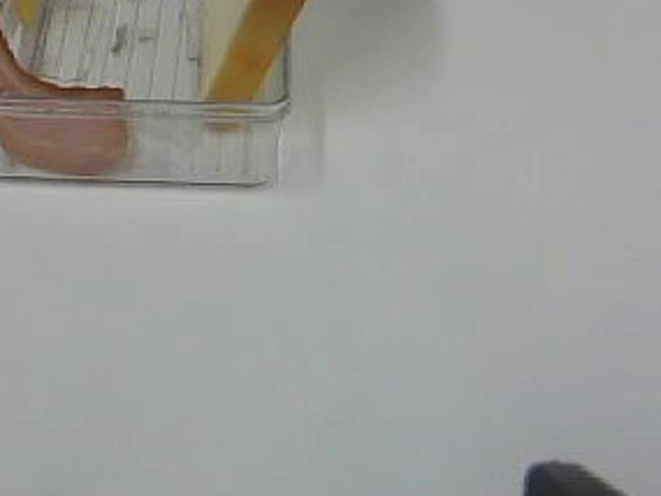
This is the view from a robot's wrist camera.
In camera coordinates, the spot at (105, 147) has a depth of 45.8 cm.
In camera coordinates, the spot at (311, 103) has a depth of 51.0 cm.
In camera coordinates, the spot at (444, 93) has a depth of 51.9 cm.
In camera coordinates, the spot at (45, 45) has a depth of 52.4 cm.
